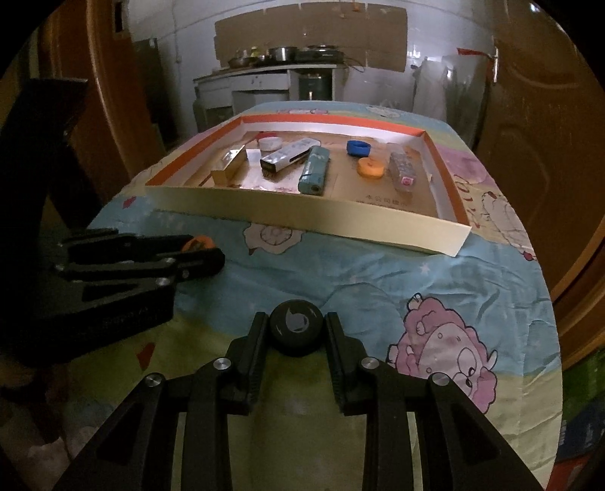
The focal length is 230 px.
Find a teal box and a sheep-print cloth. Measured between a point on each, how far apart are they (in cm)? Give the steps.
Teal box: at (312, 183), depth ≈ 20.1 cm
Sheep-print cloth: at (473, 317), depth ≈ 11.9 cm
Difference across the image ≈ 14.9 cm
Depth difference = 20.1 - 11.9 = 8.2 cm
Distance = √(difference across the image² + depth difference²) = √(14.9² + 8.2²) = 17.0 cm
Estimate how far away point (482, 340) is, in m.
0.107
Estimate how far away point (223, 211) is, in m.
0.191
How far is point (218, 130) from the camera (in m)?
0.293
